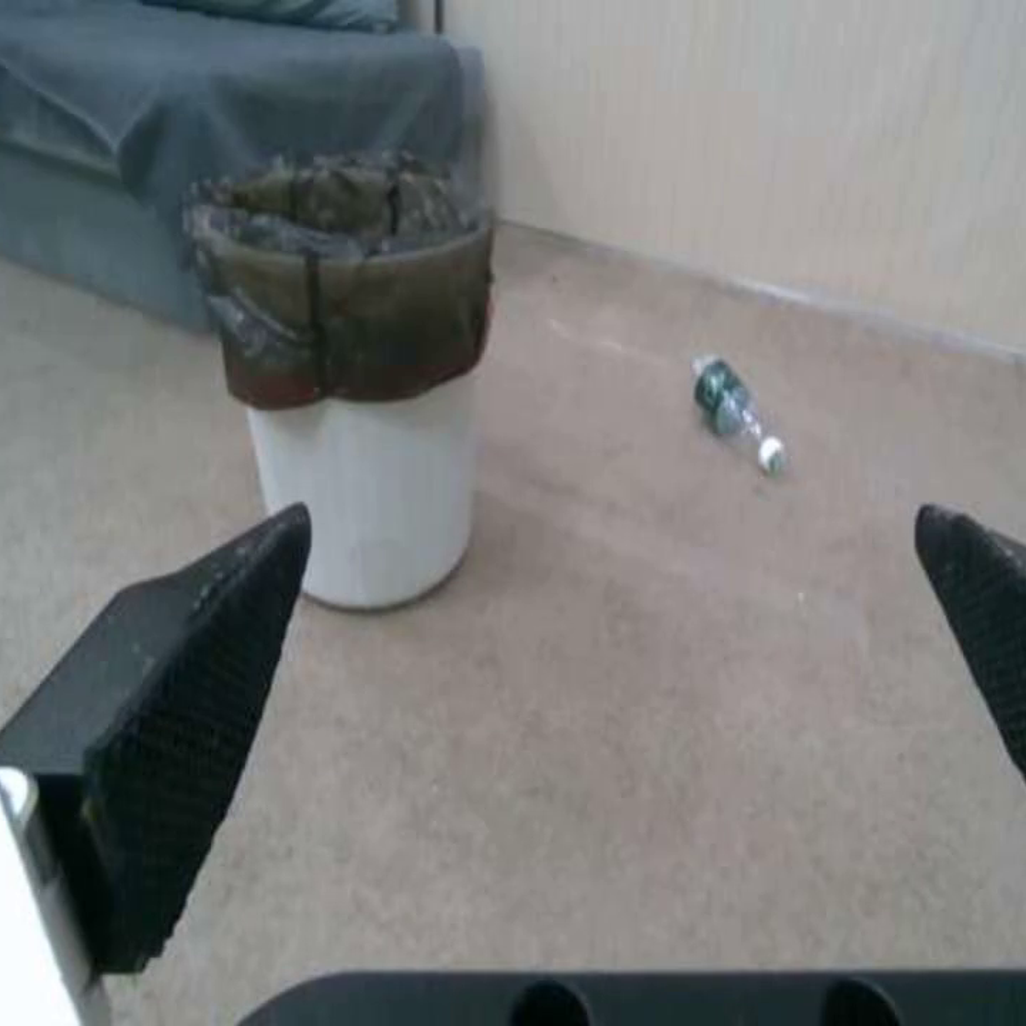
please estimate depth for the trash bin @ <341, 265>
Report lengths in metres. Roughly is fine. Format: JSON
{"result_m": 0.49}
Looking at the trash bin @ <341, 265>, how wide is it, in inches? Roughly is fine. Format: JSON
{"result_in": 7}
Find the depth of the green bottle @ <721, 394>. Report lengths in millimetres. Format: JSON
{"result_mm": 952}
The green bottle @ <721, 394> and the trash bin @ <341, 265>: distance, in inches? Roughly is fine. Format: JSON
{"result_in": 23}
